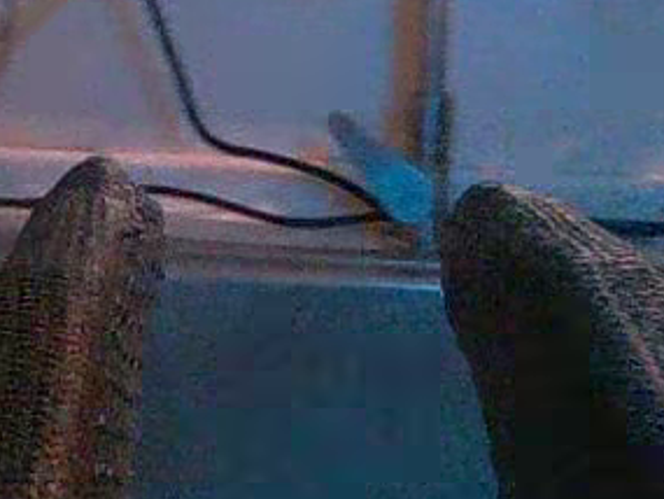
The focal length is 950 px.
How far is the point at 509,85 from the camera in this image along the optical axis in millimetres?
546

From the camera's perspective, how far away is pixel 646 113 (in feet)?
1.79

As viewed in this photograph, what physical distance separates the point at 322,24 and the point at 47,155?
7.48 inches

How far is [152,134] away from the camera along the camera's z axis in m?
0.56

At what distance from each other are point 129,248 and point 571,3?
0.48 metres

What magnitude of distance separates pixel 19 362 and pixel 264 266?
0.44 meters

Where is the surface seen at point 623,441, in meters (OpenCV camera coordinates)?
(0.020, 0.013, 0.069)

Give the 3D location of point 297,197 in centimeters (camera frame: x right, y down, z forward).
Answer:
(-2.2, -3.1, 55.8)

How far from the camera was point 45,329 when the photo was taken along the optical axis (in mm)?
71

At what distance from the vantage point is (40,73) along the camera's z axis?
1.820 feet

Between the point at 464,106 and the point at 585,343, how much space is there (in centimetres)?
48.8

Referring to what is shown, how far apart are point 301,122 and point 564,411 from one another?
481mm

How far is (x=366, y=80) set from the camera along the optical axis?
536mm

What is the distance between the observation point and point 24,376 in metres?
0.07

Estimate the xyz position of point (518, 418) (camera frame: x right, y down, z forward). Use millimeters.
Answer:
(16, 14, 85)

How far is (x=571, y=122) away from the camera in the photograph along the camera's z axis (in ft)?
1.81

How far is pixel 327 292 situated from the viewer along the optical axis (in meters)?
0.49
